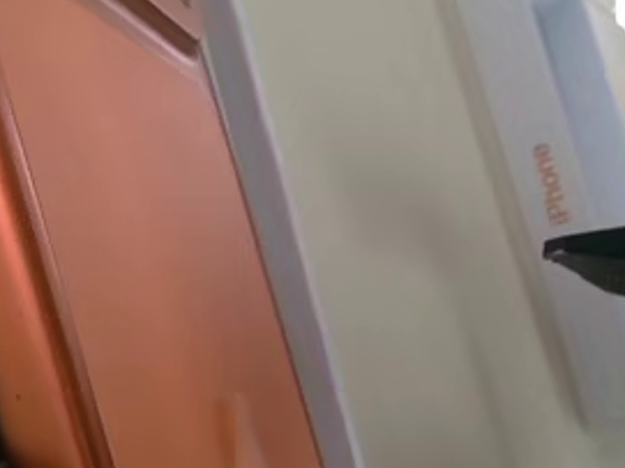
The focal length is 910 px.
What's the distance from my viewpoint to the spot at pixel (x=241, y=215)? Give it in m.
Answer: 0.148 metres
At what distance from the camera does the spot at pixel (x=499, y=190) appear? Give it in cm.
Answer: 33.3 centimetres
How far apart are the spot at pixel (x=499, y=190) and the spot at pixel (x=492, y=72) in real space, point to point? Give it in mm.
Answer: 51 millimetres
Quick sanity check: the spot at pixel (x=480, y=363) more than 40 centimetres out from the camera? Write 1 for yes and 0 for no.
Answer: 0
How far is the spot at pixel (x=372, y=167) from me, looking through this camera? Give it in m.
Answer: 0.249 metres
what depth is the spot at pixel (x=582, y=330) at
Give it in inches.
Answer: 13.6 inches
